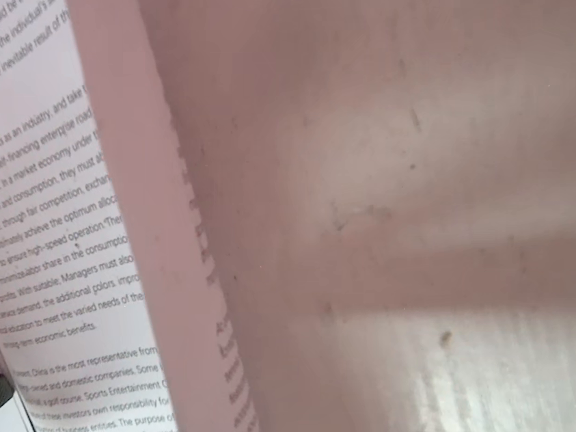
Q: How far is the spot at pixel <454, 359> from where the picture was taken, in cm?
A: 11.2
Q: The spot at pixel <546, 111> further away than the spot at pixel <419, 420>? Return a boolean.
A: False
Q: what depth is the spot at pixel <478, 313> at
[cm]
A: 10.7
Q: the spot at pixel <570, 357> further than 20 centimetres from cam
Return a boolean.
A: False
Q: Tell me how far into the scene the spot at pixel <505, 213> sits, measured from the camera. [cm]
A: 10.0
